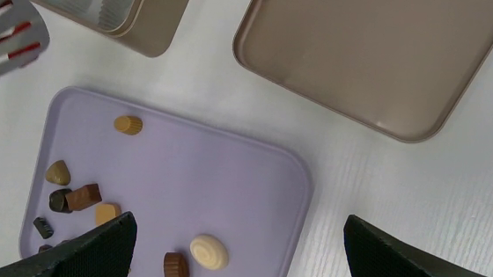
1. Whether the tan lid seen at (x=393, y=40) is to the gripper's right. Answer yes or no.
yes
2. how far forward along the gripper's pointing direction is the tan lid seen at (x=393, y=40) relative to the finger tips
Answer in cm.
17 centimetres
